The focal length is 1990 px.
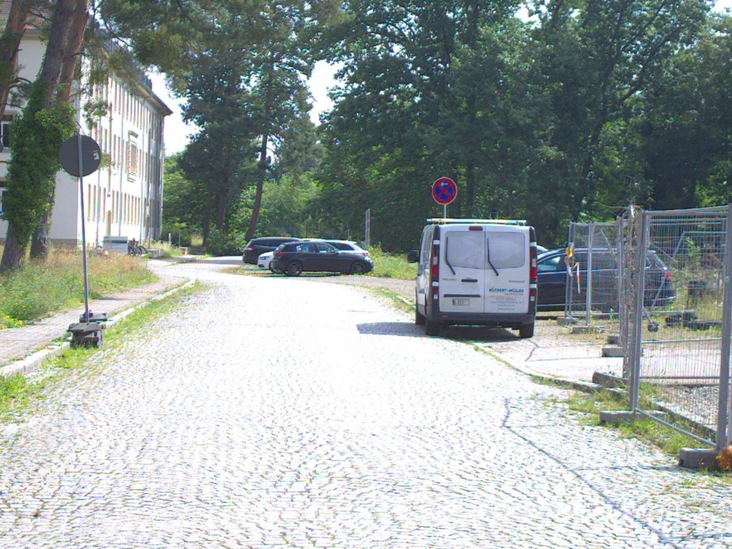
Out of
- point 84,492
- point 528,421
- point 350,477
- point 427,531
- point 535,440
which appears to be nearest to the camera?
point 427,531

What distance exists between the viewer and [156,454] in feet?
46.2

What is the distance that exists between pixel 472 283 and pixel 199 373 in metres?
11.7

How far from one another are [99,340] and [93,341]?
0.30ft

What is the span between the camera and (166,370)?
22.8 meters

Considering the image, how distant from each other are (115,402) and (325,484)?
21.2ft

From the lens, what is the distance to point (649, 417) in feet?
60.4

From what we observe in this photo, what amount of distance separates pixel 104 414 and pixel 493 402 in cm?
434

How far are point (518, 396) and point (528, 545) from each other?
10.7 m

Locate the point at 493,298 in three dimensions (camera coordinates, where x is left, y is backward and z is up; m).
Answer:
(-2.14, -33.71, -0.39)

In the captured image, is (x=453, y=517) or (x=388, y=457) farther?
(x=388, y=457)

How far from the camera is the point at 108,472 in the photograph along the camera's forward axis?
42.3 ft

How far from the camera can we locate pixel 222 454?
46.3 ft

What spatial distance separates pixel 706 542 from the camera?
418 inches

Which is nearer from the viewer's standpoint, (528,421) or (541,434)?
(541,434)

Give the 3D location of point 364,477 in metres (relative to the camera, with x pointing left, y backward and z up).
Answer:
(0.01, -12.80, -1.29)

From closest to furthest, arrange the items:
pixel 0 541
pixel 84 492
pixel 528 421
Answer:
pixel 0 541 < pixel 84 492 < pixel 528 421

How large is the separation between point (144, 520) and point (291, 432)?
479cm

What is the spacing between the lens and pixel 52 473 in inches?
504

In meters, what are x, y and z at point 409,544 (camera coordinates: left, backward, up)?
(-0.22, -9.99, -1.34)

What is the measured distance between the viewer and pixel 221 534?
33.8 feet

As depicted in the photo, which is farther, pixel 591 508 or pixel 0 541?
pixel 591 508

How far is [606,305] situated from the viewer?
1405 inches
